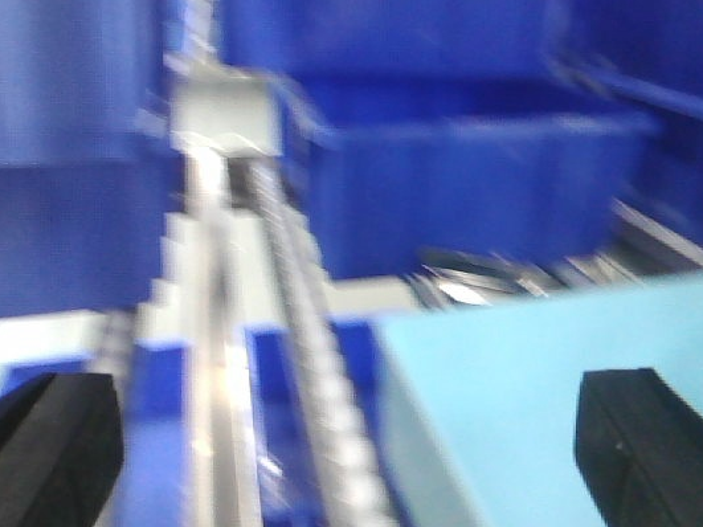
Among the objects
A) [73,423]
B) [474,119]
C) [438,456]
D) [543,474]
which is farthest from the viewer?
[474,119]

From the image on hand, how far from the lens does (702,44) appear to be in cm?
72.8

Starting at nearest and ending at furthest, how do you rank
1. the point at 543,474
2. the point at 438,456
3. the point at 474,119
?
the point at 438,456 < the point at 543,474 < the point at 474,119

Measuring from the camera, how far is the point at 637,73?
2.719 ft

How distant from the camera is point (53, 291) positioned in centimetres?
58.4

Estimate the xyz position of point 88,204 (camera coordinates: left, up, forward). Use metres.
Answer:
(0.217, 0.049, 0.537)

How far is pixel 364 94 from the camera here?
0.873 metres

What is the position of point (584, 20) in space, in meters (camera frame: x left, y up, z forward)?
(-0.316, 0.330, 0.880)

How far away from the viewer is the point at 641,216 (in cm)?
80.1

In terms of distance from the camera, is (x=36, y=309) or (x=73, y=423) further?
(x=36, y=309)

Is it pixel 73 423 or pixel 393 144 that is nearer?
pixel 73 423

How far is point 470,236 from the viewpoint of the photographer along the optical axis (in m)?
0.676

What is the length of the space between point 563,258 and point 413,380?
1.341 ft

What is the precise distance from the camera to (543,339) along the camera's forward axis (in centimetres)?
41.6

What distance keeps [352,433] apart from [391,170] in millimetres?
261

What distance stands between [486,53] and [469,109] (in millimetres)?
98

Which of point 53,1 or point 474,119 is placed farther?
point 474,119

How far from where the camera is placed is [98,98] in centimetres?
44.7

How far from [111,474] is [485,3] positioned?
0.813 m

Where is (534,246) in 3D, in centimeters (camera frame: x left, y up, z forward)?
(-19.4, 1.8, 69.9)

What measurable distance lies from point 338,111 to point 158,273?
15.11 inches

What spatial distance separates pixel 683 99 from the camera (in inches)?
28.58

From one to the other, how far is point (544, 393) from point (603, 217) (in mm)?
338
